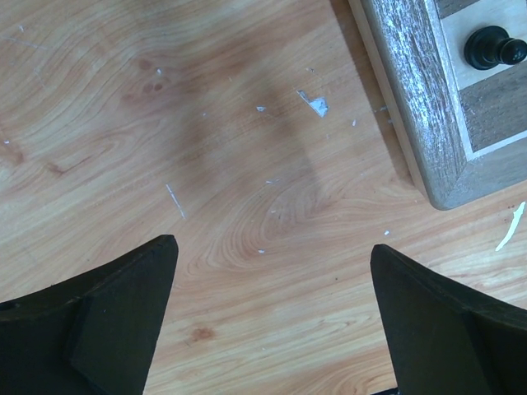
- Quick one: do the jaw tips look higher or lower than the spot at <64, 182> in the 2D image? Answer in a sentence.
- In the 2D image, the jaw tips appear lower than the spot at <64, 182>.
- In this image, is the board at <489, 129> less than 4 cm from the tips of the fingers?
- no
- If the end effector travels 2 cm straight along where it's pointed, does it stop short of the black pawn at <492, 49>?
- yes
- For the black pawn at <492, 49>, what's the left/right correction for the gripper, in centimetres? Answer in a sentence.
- To line the gripper up with the black pawn at <492, 49>, it needs to move 7.9 cm to the right.
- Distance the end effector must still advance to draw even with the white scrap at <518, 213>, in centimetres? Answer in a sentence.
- The remaining forward travel before the fingers are even with the white scrap at <518, 213> is 4.6 cm.
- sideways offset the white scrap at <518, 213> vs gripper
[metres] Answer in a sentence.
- I need to move sideways to line up with the white scrap at <518, 213>, and the move is 0.141 m to the right.
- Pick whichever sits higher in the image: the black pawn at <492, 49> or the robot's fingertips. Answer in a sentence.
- In the image, the black pawn at <492, 49> appears higher than the robot's fingertips.
